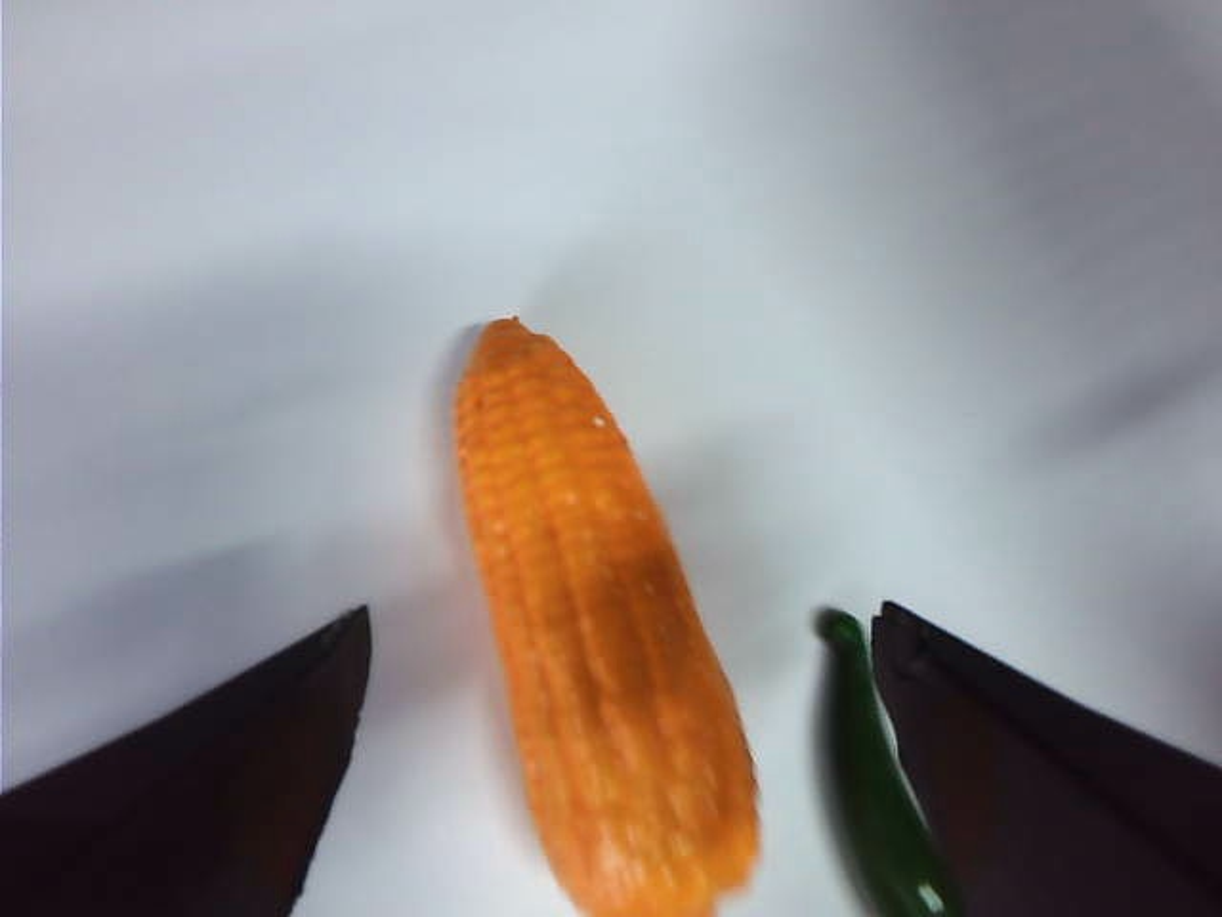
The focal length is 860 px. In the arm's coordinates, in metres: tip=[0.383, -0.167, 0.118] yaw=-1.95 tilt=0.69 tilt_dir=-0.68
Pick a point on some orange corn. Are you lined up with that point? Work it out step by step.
Orange corn: at (634, 753)
Where the gripper would land, going straight down: (569, 659)
Offset right in the picture: about 0.013 m
Offset up in the picture: about -0.019 m
Picture right, in the arm's axes = (cos(yaw), sin(yaw)) = (cos(-1.95), sin(-1.95)) = (-0.370, -0.929)
Picture up, in the arm's axes = (-sin(yaw), cos(yaw)) = (0.929, -0.370)
Move = offset right * picture right + offset up * picture up = 0.013 * (-0.370, -0.929) + (-0.019) * (0.929, -0.370) = (-0.022, -0.005) m
New position = tip + move = (0.383, -0.167) + (-0.022, -0.005) = (0.361, -0.172) m
Length of the move = sqrt((-0.022)^2 + (-0.005)^2) = 0.023 m
Lined up (within 0.02 m)? 0.023 >= 0.02, so no
